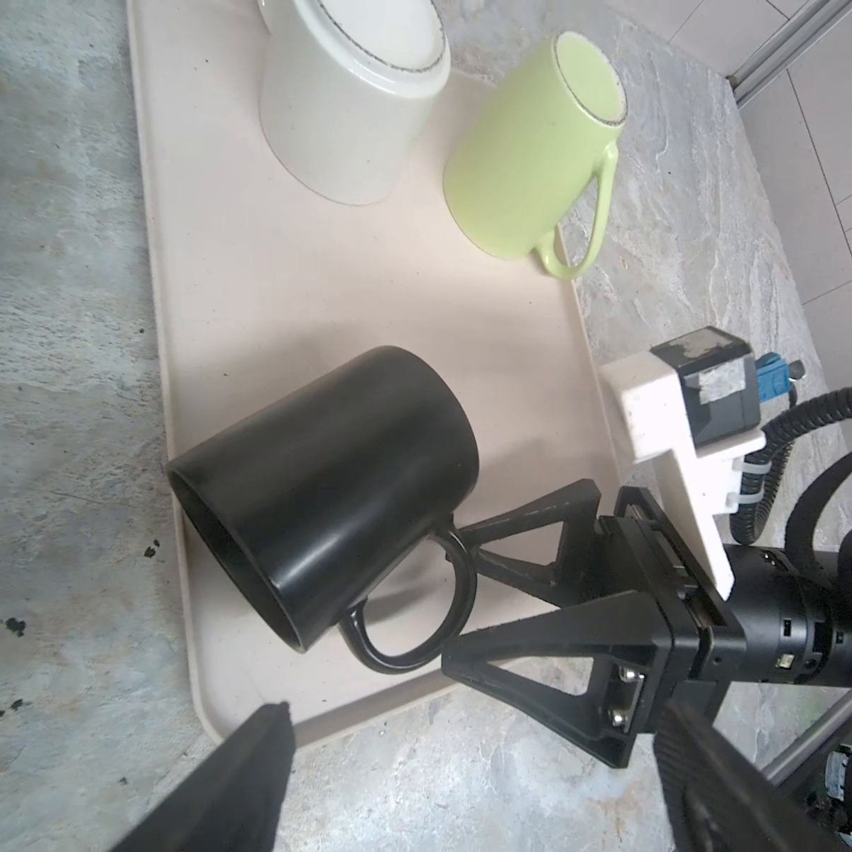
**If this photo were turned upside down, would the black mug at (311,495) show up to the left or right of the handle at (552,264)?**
right

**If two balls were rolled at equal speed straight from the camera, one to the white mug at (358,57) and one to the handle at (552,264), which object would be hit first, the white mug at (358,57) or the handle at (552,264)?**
the white mug

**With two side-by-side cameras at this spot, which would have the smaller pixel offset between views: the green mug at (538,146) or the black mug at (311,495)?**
the green mug

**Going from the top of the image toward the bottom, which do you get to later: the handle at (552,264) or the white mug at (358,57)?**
the handle

